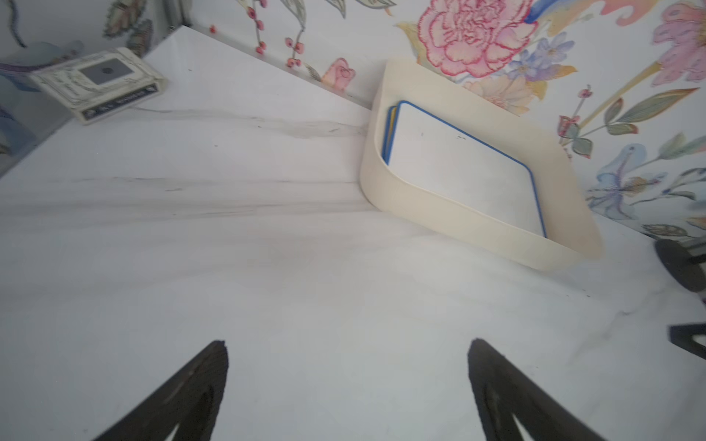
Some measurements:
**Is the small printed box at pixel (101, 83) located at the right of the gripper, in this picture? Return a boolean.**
False

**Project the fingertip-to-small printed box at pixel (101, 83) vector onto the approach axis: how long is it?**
Around 24.4 cm

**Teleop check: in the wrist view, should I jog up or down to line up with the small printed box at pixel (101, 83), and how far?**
8.7 cm up

